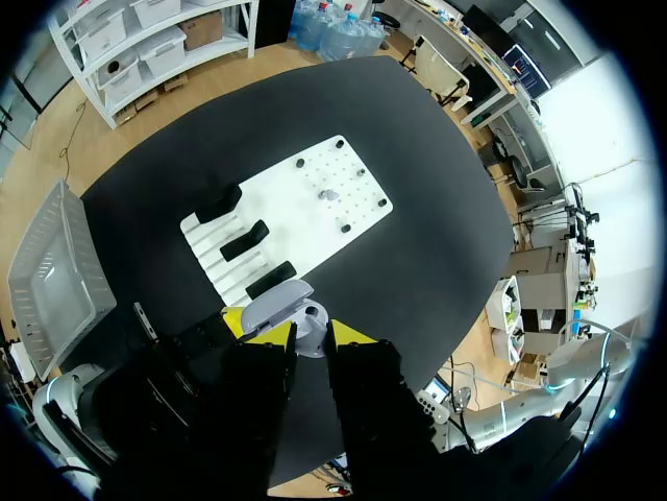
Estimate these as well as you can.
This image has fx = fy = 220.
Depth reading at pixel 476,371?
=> about 1.184m
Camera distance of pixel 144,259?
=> about 0.248m
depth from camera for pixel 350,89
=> about 0.382m
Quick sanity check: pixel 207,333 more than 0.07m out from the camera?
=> yes
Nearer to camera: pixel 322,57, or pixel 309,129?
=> pixel 309,129
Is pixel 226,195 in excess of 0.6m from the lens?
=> no
